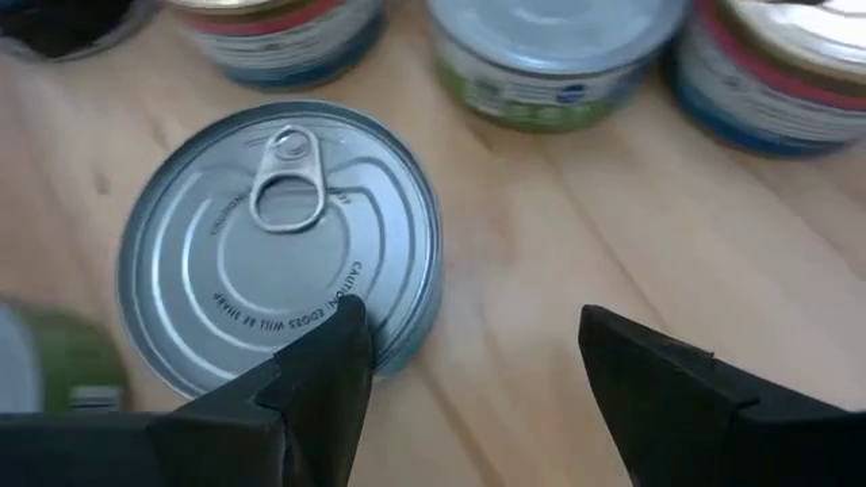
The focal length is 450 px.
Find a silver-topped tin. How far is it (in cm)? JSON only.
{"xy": [257, 238], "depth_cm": 11.1}
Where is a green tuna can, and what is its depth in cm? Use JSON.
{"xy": [545, 60], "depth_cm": 12.3}
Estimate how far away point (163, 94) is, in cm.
15.5
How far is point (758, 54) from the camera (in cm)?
12.2
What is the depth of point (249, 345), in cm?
10.4
